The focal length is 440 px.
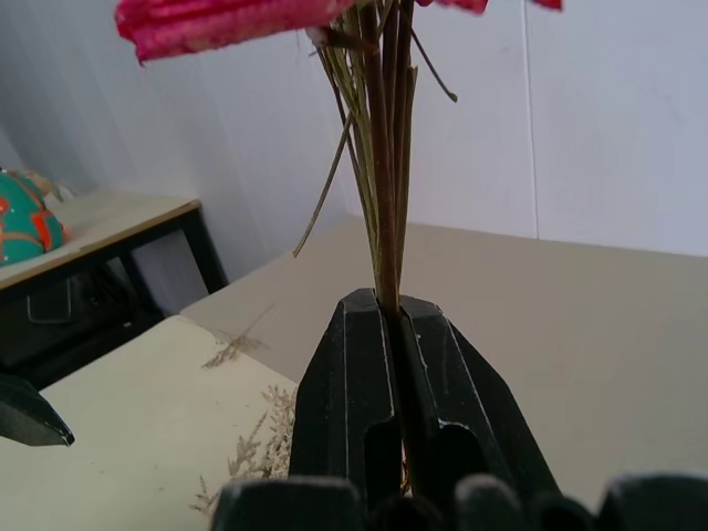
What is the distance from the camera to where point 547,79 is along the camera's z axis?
505 millimetres

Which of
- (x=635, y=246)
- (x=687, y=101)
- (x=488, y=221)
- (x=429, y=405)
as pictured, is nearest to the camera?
(x=429, y=405)

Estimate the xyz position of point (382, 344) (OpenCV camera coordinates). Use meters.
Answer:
(0.005, 0.013, 0.071)

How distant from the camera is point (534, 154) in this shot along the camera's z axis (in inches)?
21.96

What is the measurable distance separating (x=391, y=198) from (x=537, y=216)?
579mm

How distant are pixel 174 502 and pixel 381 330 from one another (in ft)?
1.23

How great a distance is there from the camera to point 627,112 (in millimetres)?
464

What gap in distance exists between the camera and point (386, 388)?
63 millimetres

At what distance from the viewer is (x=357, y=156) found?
3.02 inches

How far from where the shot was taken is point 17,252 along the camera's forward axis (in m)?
1.08

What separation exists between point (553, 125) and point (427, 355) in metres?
0.55

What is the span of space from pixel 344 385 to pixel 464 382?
18mm

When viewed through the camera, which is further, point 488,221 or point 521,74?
point 488,221

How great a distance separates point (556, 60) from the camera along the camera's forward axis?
488mm

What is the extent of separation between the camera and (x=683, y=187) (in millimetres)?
459

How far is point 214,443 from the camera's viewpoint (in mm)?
414

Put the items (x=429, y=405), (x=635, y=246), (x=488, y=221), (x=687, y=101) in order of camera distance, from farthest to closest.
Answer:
(x=488, y=221)
(x=635, y=246)
(x=687, y=101)
(x=429, y=405)

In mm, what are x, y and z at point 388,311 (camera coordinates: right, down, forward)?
(8, 9, 83)

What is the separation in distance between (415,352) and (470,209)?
62.2cm

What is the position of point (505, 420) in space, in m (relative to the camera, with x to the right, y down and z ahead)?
(0.022, 0.022, 0.062)

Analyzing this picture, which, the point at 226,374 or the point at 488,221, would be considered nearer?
the point at 226,374

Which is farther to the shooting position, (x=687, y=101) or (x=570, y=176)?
(x=570, y=176)

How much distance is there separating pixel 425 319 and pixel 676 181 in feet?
1.70
